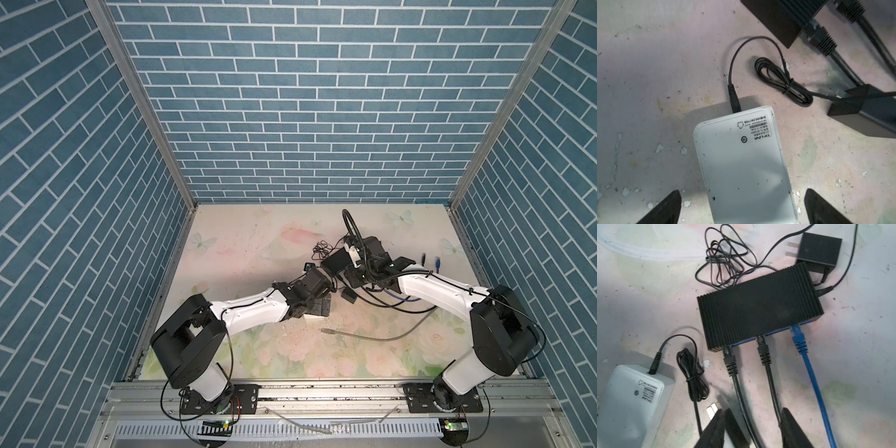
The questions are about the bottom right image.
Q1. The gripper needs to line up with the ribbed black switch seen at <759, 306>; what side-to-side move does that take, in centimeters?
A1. Right: 1.3 centimeters

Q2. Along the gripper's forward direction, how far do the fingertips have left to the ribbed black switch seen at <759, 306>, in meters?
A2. 0.105 meters

